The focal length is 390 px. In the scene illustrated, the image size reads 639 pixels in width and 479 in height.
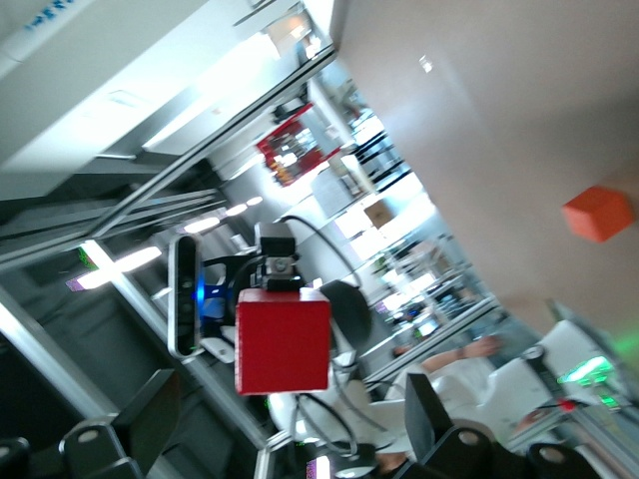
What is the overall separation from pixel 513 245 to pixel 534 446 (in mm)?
975

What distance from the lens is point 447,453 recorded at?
0.323ft

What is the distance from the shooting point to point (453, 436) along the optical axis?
0.347ft

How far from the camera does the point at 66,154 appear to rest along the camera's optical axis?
307.8cm

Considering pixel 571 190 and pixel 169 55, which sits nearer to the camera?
pixel 571 190

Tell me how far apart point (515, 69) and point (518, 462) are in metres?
0.55

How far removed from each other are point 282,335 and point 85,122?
3238 millimetres

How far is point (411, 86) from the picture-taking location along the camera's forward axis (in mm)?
921

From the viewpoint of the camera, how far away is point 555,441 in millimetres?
1304

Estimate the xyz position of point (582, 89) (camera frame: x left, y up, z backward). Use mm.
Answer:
(-296, 173, -435)

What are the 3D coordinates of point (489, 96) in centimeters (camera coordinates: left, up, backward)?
(-27.4, 23.7, -62.7)

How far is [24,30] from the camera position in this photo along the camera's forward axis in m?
2.24

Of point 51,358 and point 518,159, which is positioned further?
point 51,358

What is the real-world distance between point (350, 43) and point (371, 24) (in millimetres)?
268

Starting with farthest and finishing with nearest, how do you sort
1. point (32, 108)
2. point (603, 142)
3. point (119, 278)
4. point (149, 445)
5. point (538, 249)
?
point (32, 108)
point (119, 278)
point (538, 249)
point (603, 142)
point (149, 445)

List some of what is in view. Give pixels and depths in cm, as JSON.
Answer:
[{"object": "orange cube", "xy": [599, 215], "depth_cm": 48.3}]

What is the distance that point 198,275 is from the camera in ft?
1.36

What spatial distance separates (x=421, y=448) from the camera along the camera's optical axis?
0.12m
